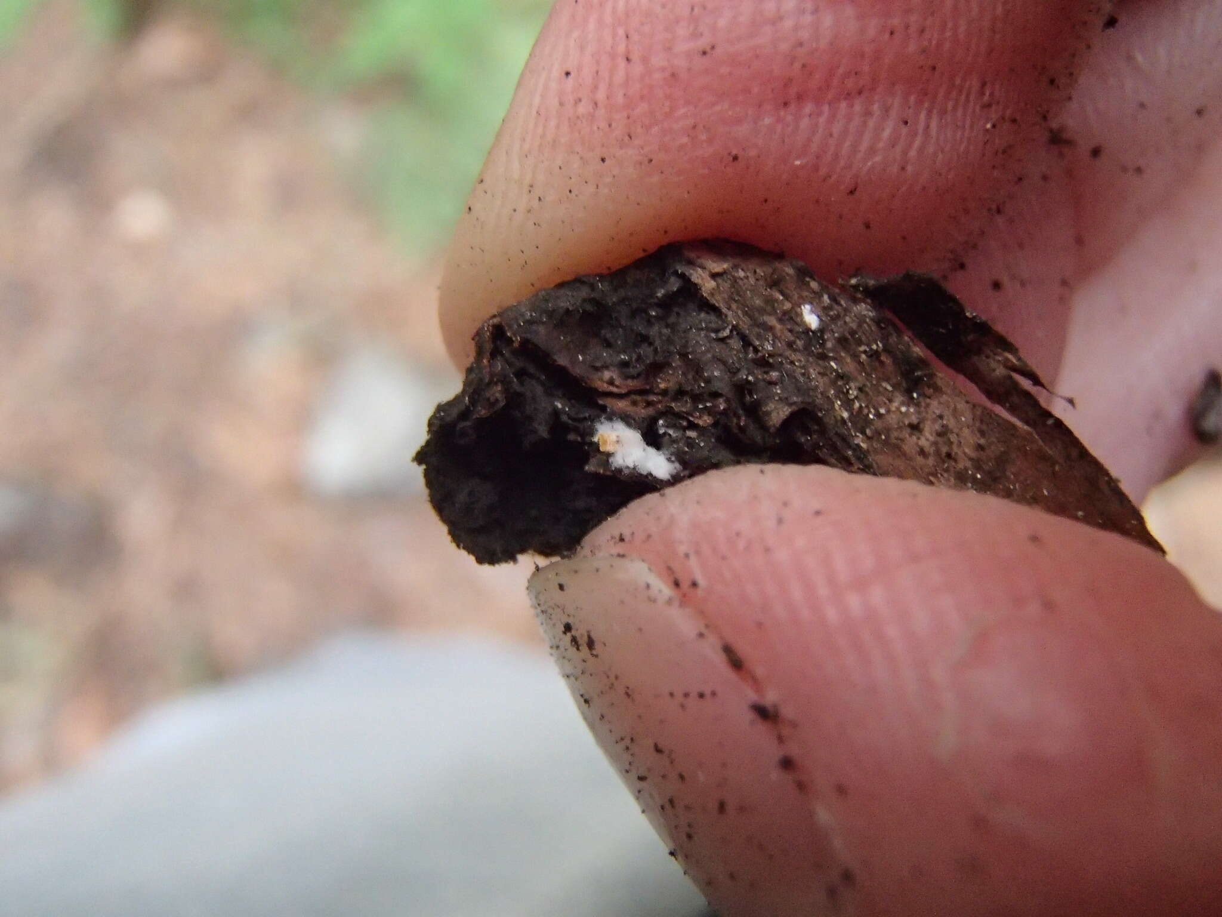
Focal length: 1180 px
So how far away from us is the white fungal growth seen at (633, 451) in this picture (inches)? Reply in plain English. The range from the camera to the white fungal growth seen at (633, 451) is 1.7 inches.
